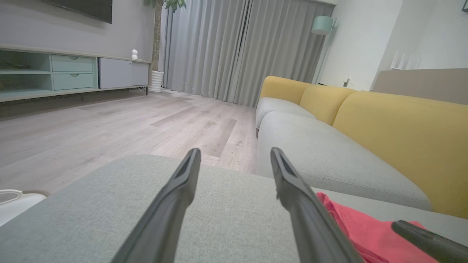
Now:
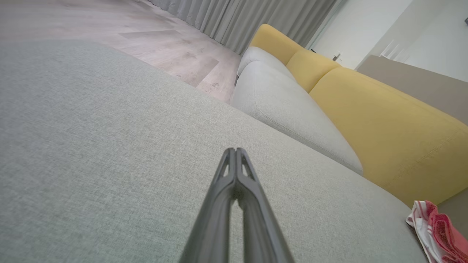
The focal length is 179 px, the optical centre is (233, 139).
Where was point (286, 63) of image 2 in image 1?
[299, 102]
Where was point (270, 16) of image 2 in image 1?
[270, 66]
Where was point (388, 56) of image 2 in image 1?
[399, 67]
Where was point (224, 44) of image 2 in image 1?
[237, 102]
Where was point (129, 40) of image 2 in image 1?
[159, 127]
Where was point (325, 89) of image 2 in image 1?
[349, 117]
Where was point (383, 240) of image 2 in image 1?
out of view
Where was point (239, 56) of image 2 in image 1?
[253, 108]
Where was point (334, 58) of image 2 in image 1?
[344, 84]
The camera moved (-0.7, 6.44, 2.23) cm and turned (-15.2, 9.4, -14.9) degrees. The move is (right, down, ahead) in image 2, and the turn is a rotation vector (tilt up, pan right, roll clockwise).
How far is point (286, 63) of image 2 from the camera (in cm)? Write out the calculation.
Same point in image 1: (299, 102)
Lens distortion: small
With the camera's turn undone = (299, 102) rotated by (15.2, -9.4, 14.9) degrees = (285, 68)
Shift in y = 68 - 63 = 5 px, too small to triangulate
Depth by eye ~ 259.5 cm
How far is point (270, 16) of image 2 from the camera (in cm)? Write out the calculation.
Same point in image 1: (270, 66)
Lens distortion: small
With the camera's turn undone = (270, 66) rotated by (15.2, -9.4, 14.9) degrees = (270, 17)
Shift in y = 17 - 16 = 1 px, too small to triangulate
Depth by eye ~ 308.3 cm
